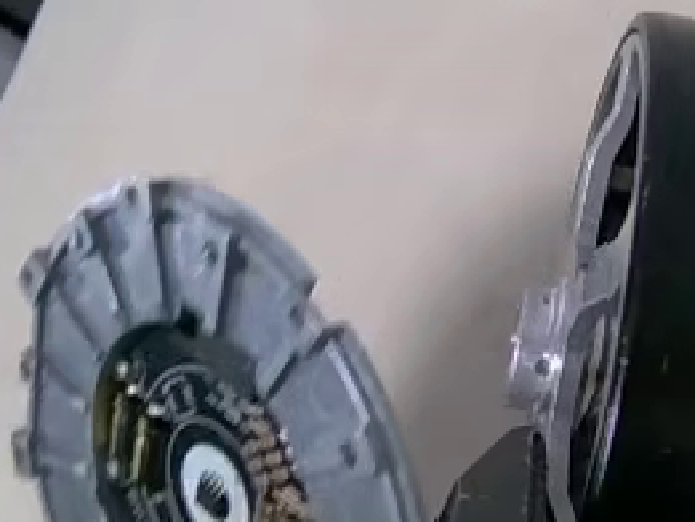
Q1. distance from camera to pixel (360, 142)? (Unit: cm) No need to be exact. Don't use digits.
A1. Twenty-seven centimetres

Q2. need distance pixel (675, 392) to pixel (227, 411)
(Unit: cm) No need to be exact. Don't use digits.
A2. Eight centimetres

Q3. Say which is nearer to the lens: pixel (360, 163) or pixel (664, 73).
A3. Pixel (664, 73)

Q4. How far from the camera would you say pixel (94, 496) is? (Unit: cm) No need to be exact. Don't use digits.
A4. Seventeen centimetres

